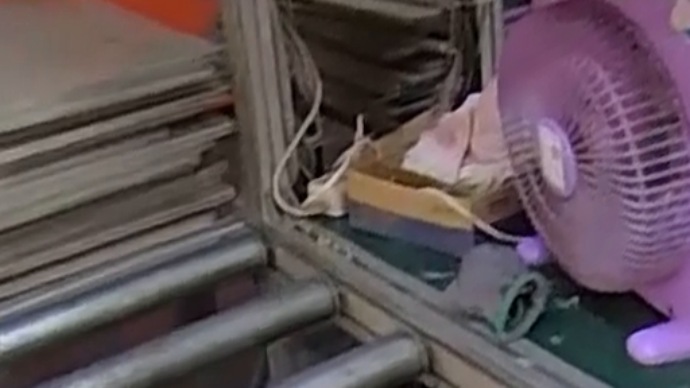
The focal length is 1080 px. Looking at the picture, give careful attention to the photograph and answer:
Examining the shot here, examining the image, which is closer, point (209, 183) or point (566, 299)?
point (566, 299)

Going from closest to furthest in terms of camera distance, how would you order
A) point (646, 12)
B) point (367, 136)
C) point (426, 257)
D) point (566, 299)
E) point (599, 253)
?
point (646, 12) < point (599, 253) < point (566, 299) < point (426, 257) < point (367, 136)

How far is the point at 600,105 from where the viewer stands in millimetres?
905

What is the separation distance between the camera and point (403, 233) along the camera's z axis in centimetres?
121.5

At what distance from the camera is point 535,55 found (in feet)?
3.29

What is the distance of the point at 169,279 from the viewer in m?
1.24

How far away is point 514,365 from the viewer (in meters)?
0.96

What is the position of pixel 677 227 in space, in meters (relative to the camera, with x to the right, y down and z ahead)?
(0.279, 0.028, 0.917)

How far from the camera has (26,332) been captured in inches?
45.26

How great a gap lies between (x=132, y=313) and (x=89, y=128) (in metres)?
0.21

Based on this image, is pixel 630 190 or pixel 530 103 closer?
pixel 630 190

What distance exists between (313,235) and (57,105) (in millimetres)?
325

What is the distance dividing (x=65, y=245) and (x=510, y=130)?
51.5 cm

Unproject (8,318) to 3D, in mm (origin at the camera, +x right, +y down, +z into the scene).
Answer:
(-368, 137, 1167)

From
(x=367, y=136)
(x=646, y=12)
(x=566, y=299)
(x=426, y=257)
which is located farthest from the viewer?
(x=367, y=136)

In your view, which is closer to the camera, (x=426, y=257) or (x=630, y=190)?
(x=630, y=190)

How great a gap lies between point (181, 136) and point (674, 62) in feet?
2.04

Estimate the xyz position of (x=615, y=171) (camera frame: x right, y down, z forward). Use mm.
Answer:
(226, -19, 909)

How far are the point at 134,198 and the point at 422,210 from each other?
1.142 feet

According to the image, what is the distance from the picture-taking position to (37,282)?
1209mm

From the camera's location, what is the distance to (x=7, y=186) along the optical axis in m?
1.17

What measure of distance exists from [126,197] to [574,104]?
561mm

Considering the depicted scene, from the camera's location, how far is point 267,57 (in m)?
1.32
